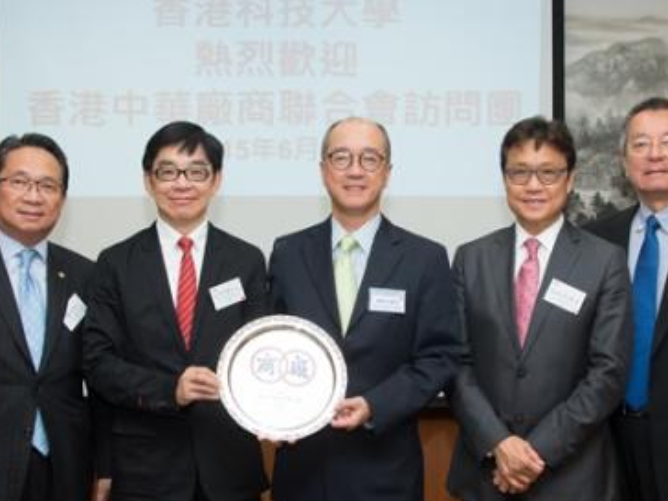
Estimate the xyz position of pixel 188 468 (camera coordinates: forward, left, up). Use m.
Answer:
(3.09, 0.38, -0.56)

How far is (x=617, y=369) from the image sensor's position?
120 inches

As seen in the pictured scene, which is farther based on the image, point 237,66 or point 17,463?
point 237,66

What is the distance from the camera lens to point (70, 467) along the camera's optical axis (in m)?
3.12

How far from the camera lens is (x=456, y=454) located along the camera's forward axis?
3.29 m

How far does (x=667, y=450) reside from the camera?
3.14 metres

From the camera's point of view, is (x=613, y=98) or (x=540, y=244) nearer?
(x=540, y=244)

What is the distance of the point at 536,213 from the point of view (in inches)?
125

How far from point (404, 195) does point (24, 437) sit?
122 inches

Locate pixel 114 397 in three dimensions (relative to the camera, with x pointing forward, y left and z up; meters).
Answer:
(3.01, 0.55, -0.37)

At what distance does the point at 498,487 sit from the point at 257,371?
0.72 metres

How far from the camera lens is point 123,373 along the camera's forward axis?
2995 mm

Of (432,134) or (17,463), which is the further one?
(432,134)

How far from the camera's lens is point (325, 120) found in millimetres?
5800

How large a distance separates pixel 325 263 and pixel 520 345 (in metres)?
0.55

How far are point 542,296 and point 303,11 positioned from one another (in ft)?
9.95

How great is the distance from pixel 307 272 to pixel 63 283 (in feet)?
2.12

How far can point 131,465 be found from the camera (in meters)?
3.09

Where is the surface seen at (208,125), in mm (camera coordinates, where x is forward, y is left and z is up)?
(5768, 603, 595)

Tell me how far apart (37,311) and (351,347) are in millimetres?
832

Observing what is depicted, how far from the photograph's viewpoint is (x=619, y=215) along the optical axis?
11.3 ft
